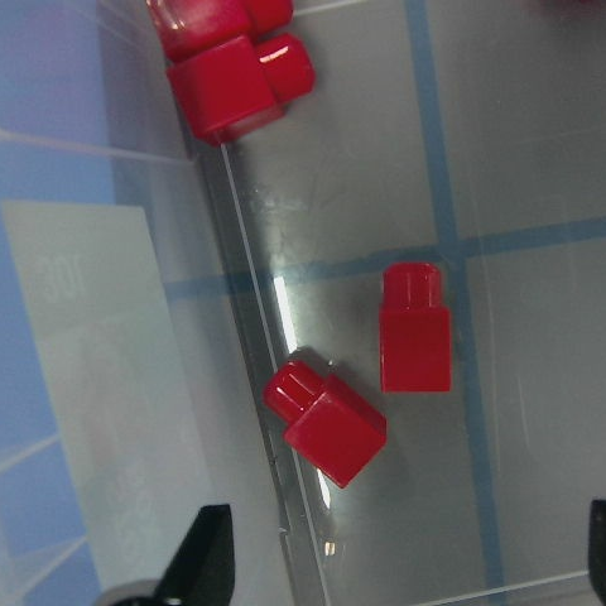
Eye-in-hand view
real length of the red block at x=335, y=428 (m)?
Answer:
Approx. 0.056 m
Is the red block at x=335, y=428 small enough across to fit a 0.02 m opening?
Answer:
No
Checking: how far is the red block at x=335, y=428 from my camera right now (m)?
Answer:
Approx. 0.260 m
